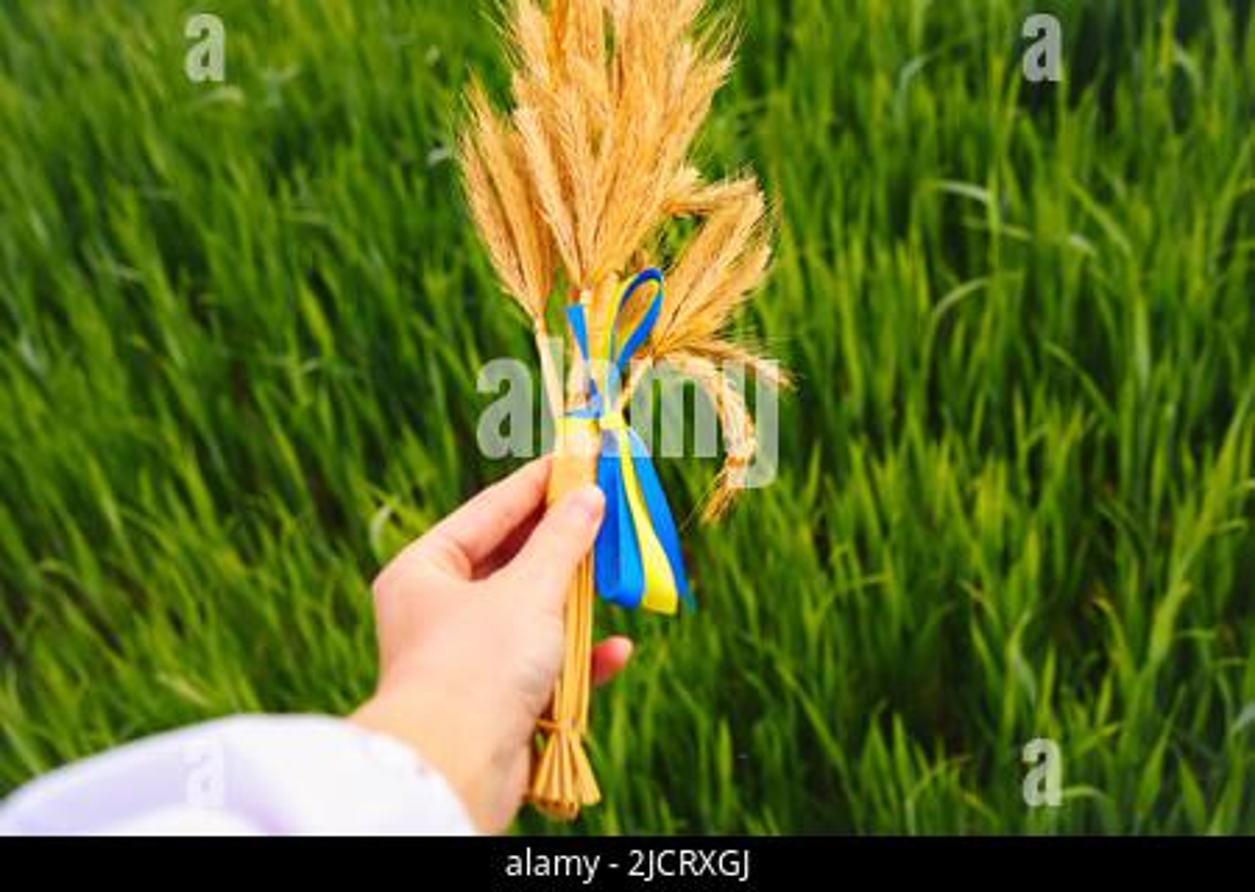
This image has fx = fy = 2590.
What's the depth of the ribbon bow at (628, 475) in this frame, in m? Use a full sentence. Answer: The ribbon bow at (628, 475) lies at roughly 1.293 meters from the camera.
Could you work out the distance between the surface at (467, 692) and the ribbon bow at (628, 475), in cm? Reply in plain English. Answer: Straight-line distance, the surface at (467, 692) to the ribbon bow at (628, 475): 14.1 centimeters.
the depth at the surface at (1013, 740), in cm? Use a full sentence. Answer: The camera sees the surface at (1013, 740) at a depth of 166.3 centimeters.
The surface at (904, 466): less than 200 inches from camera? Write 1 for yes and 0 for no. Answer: 1
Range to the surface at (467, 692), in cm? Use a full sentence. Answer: From where the picture was taken, the surface at (467, 692) is about 123.4 centimeters away.
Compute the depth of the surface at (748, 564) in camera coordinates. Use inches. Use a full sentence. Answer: Looking through the camera, the surface at (748, 564) is about 69.8 inches away.
